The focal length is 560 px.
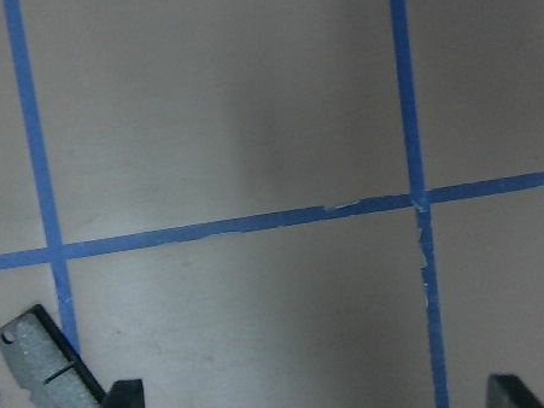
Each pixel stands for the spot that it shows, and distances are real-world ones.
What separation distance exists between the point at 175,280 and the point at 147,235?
35mm

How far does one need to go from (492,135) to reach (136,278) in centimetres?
25.3

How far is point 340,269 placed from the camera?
0.376m

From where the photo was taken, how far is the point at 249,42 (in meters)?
0.354

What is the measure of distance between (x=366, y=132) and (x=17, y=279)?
247 millimetres

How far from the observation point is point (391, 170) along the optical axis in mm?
370

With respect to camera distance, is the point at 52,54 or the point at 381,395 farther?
the point at 381,395

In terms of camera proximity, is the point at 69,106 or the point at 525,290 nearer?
the point at 69,106

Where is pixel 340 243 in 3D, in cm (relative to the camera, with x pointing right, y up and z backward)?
(4.6, -2.6, -37.4)

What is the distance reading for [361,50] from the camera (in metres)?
0.359

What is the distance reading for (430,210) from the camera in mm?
374

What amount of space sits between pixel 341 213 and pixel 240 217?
0.067m

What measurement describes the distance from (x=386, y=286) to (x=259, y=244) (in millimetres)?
90

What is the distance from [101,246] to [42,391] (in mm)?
104

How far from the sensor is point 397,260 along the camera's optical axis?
0.377 m

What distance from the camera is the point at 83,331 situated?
372mm

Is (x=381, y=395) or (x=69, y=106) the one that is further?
(x=381, y=395)

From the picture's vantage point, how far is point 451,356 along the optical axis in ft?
1.273

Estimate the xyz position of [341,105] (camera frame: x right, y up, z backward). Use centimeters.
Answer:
(4.5, 6.4, -36.2)

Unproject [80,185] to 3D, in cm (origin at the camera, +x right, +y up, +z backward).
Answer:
(-12.4, 1.2, -36.0)

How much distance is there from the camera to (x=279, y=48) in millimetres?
356
